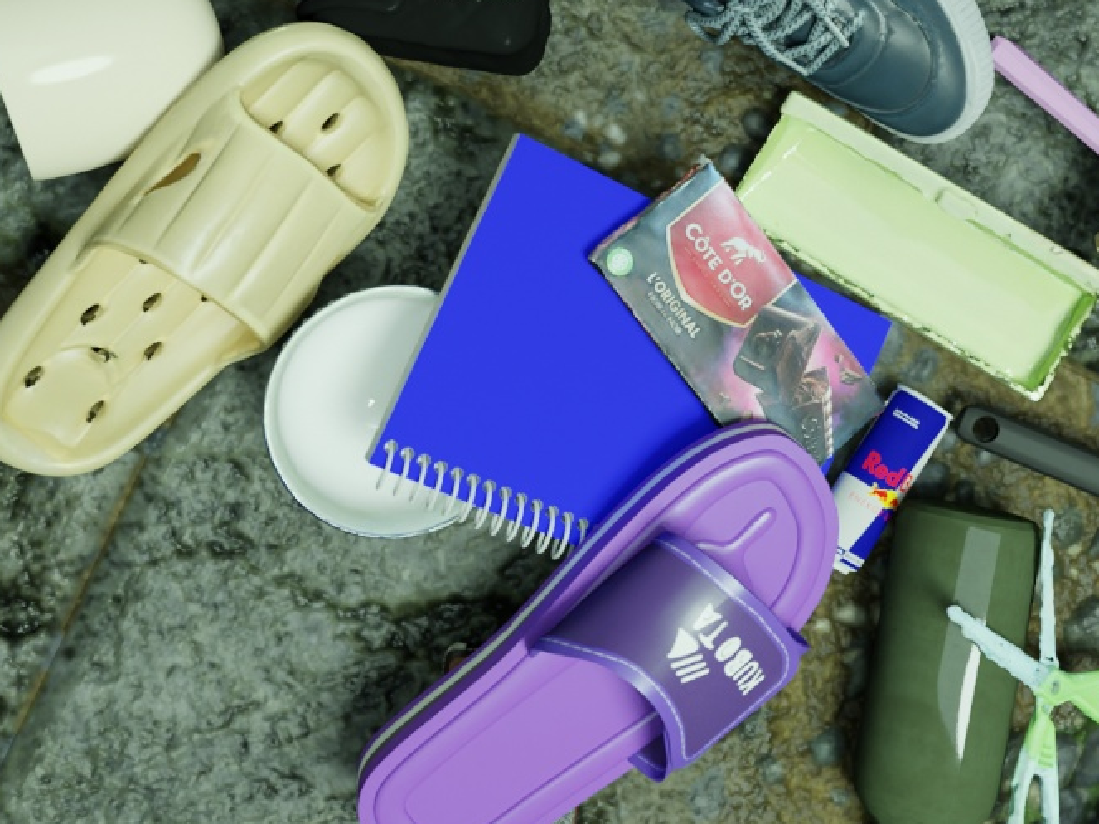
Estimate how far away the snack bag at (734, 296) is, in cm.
71.8
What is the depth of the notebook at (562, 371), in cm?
72.0
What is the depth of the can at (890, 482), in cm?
75.4
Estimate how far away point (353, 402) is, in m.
0.69
